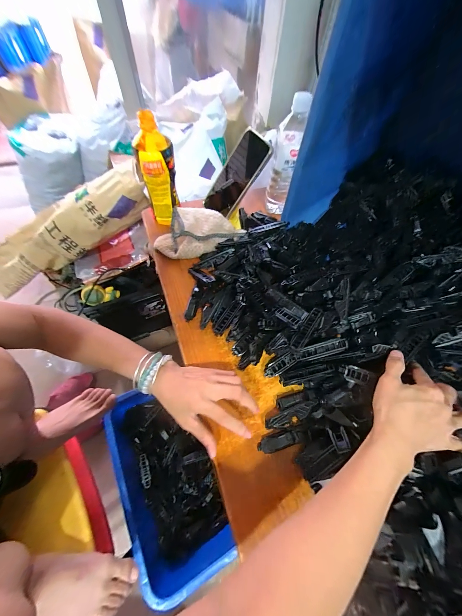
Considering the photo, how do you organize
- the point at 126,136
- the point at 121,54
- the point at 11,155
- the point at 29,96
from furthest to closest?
the point at 11,155, the point at 29,96, the point at 126,136, the point at 121,54

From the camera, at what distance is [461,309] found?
358 millimetres

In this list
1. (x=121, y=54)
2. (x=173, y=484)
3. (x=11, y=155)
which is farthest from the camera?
(x=11, y=155)

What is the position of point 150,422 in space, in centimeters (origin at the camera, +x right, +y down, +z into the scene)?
(-23.1, 32.7, 64.0)

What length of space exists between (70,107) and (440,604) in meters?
1.863

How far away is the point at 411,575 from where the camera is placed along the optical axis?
23.1 centimetres

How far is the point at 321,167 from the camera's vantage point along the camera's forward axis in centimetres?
45.3

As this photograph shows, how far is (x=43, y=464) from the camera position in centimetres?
43.2

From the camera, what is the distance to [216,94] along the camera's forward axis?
1.130 metres

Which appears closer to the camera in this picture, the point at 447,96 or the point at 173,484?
the point at 447,96

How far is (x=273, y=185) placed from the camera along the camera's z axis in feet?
1.647

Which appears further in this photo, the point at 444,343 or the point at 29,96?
the point at 29,96

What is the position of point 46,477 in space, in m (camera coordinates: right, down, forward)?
(-0.350, 0.321, 0.424)

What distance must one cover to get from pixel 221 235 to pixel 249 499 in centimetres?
42.4

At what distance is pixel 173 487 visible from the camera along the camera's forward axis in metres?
0.580

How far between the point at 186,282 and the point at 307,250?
24.1cm

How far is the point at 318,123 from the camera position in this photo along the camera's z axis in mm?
361

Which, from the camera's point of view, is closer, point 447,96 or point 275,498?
point 275,498

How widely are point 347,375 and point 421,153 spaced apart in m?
0.483

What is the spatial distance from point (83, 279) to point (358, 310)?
0.792 metres

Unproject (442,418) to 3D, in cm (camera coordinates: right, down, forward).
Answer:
(23.3, 12.1, 24.6)

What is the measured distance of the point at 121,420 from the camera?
0.629 metres

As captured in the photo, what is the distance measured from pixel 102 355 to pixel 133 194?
510 mm
